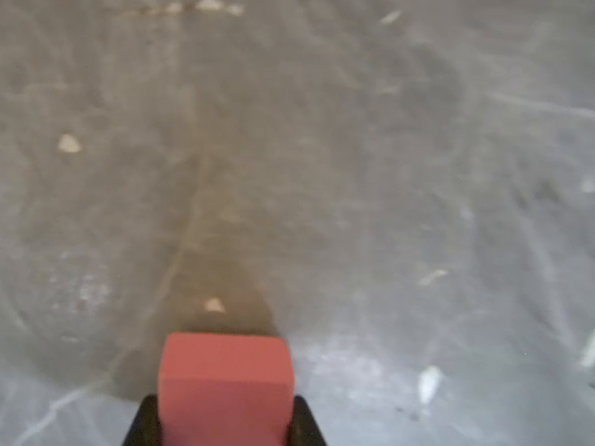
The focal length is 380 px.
Distance of the pink block at (225, 374) from the lens? (Unit: millimetres) Just the number.

78

Of the surface at (166, 221) and the surface at (481, 317), which lies nearer to the camera?

surface at (166, 221)

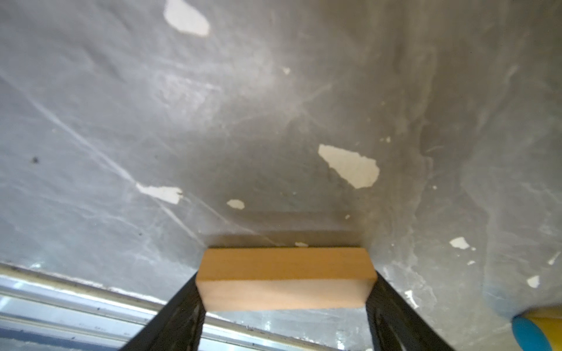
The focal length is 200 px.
Distance of the tan wood block at (284, 278) from the lens? (Unit: millimetres) Just the number.

79

Of the surface at (474, 178) and the surface at (310, 311), which lies nearer to the camera?

surface at (474, 178)

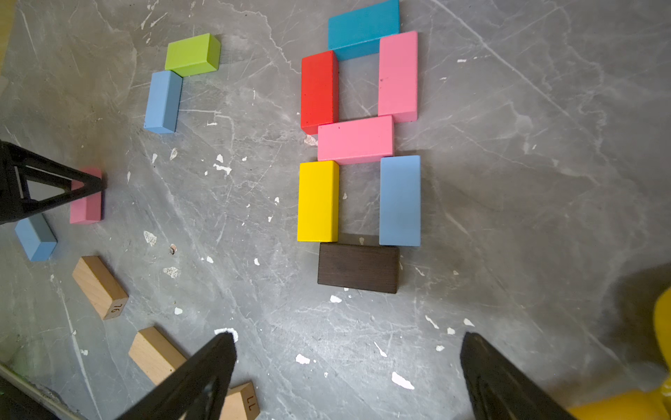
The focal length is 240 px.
Distance of the dark brown block at (358, 268) from the lens? (Unit: millimetres) Just the number.

171

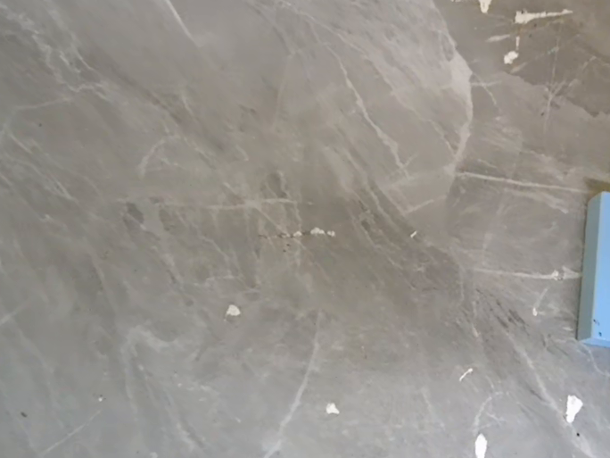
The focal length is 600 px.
Distance of the surface at (526, 45) from the lens? (Unit: millimetres) Just the number.

270

